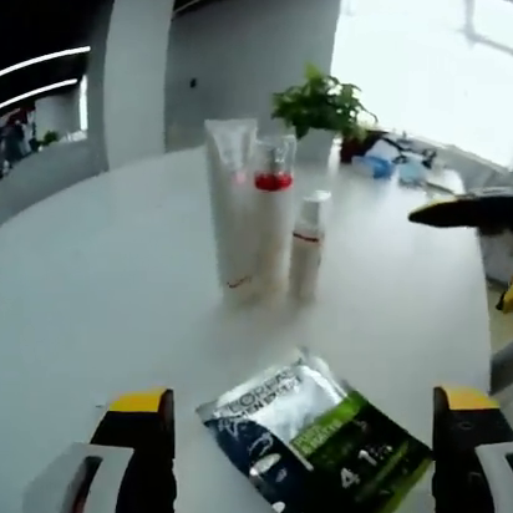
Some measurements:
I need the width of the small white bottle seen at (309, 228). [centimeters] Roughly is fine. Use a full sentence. The small white bottle seen at (309, 228) measures 3 cm across.
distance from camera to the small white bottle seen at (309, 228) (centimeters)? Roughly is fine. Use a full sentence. The camera is separated from the small white bottle seen at (309, 228) by 24 cm.
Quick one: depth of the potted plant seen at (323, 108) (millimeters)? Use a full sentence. The range from the camera to the potted plant seen at (323, 108) is 766 mm.
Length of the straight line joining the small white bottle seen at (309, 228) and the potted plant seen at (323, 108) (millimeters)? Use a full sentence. Going straight from the small white bottle seen at (309, 228) to the potted plant seen at (323, 108) covers 751 mm.
